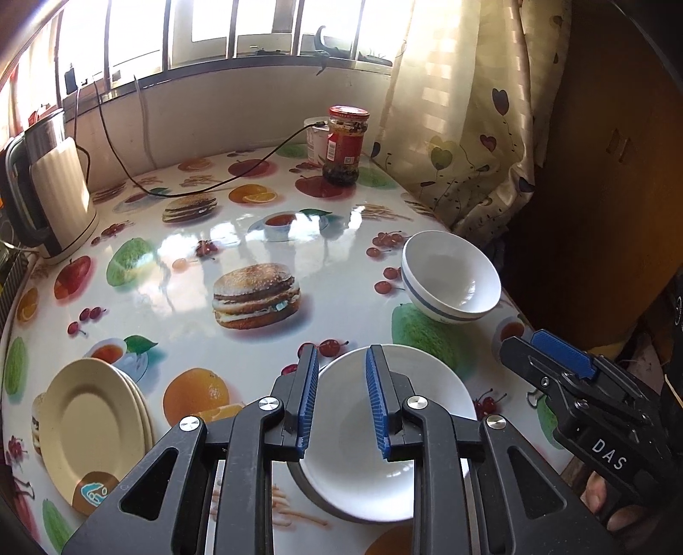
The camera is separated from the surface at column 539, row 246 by 72.9 centimetres.
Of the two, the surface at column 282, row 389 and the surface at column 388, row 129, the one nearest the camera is the surface at column 282, row 389.
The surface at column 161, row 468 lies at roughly 4.5 centimetres from the camera.
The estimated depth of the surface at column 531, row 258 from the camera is 76.1 centimetres.
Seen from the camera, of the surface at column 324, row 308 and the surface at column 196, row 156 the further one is the surface at column 196, row 156.
